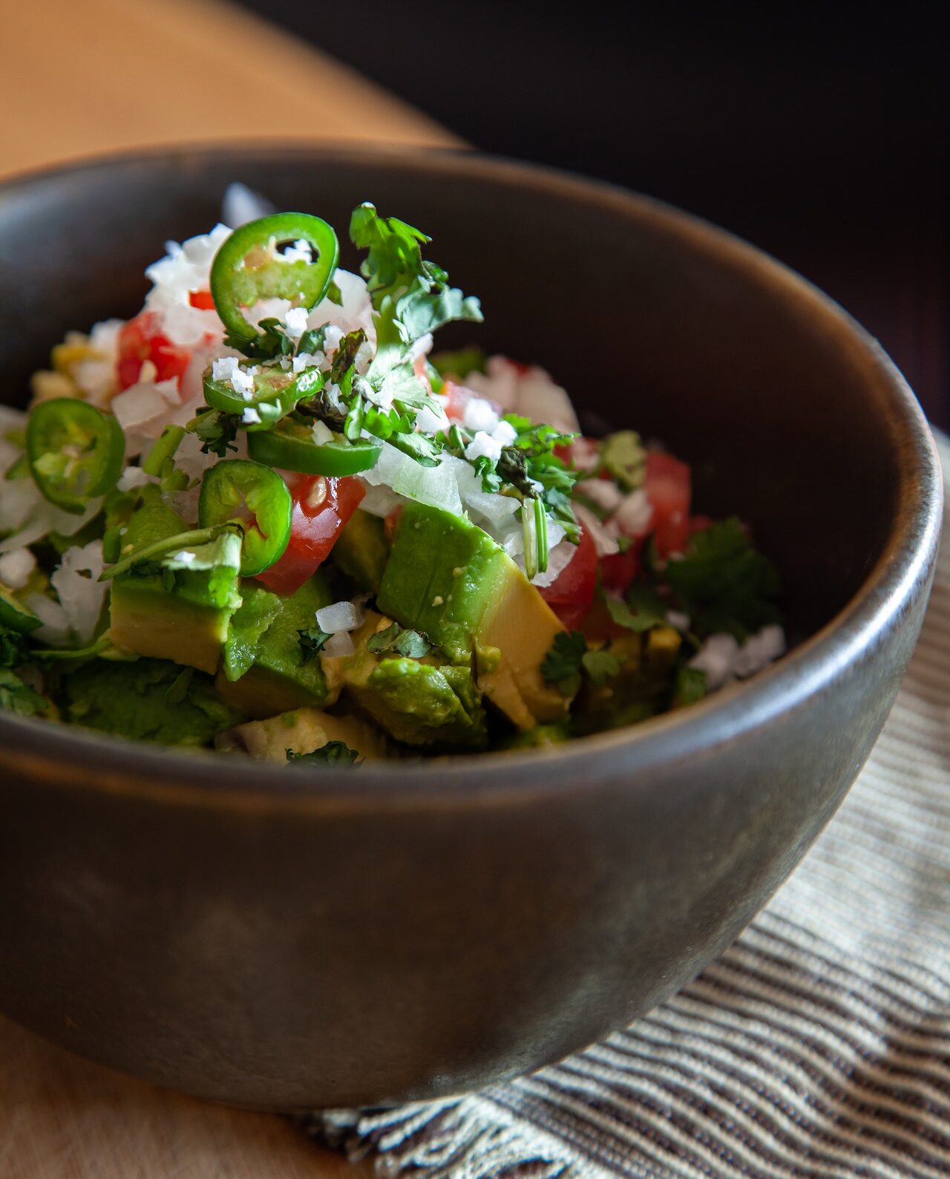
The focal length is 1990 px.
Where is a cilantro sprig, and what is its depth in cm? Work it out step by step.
Pixel: (725, 581)
Edges: (695, 533), (755, 632)
Span in pixels = sqrt((755 - 695)^2 + (632 - 533)^2) = 116 px
True span: about 1.9 cm
Depth = focal length * true span / span in pixels = 1990 * 1.9 / 116 = 32.6 cm
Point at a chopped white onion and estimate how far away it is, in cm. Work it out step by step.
Pixel: (80, 587)
Edges: (80, 644), (82, 547)
Span in pixels = sqrt((82 - 80)^2 + (644 - 547)^2) = 97 px
True span: about 1.4 cm
Depth = focal length * true span / span in pixels = 1990 * 1.4 / 97 = 28.7 cm
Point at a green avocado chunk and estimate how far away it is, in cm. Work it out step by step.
Pixel: (474, 609)
Edges: (403, 511), (561, 718)
Span in pixels = sqrt((561 - 403)^2 + (718 - 511)^2) = 260 px
True span: about 3.6 cm
Depth = focal length * true span / span in pixels = 1990 * 3.6 / 260 = 27.6 cm
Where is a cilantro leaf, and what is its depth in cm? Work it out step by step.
Pixel: (406, 276)
Edges: (354, 208), (442, 323)
Span in pixels = sqrt((442 - 354)^2 + (323 - 208)^2) = 145 px
True span: about 2.1 cm
Depth = focal length * true span / span in pixels = 1990 * 2.1 / 145 = 28.8 cm
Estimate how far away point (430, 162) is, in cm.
35.2
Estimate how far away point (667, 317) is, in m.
0.341
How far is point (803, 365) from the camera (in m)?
0.315
